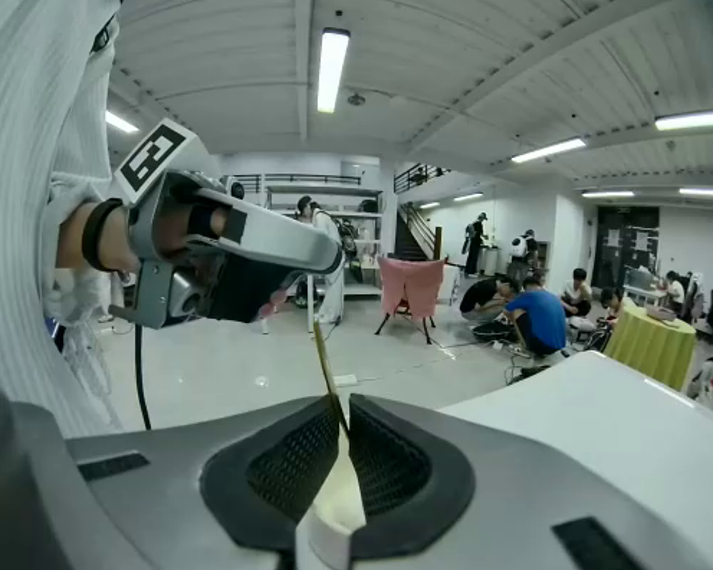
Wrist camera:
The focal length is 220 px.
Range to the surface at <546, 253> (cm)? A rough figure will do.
399 cm
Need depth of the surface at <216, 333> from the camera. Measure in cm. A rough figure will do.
221 cm
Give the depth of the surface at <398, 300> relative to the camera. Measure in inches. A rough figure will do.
86 in
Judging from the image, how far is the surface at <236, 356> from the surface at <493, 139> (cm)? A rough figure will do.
493 cm
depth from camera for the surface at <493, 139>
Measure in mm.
3056 mm
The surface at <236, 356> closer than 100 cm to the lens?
no
